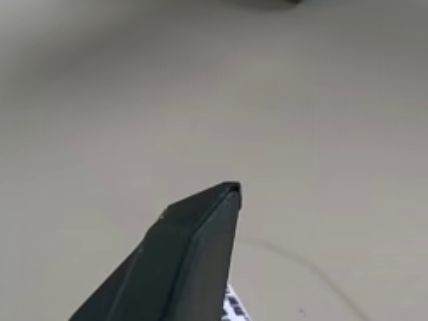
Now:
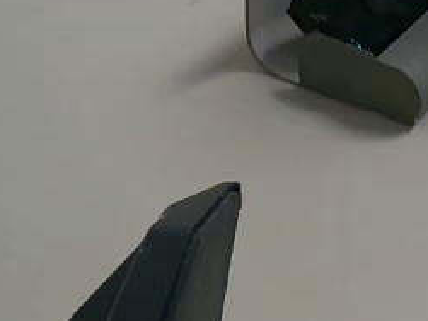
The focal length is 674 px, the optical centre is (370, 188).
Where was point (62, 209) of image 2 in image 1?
out of view
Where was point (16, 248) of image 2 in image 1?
out of view
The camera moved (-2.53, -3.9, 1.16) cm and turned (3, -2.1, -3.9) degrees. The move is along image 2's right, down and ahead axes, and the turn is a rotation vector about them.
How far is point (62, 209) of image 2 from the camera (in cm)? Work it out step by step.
Same point in image 1: out of view, so can't triangulate
Depth ≈ 23.0 cm
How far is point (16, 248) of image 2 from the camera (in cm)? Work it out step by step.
Same point in image 1: out of view, so can't triangulate
Depth ≈ 21.7 cm
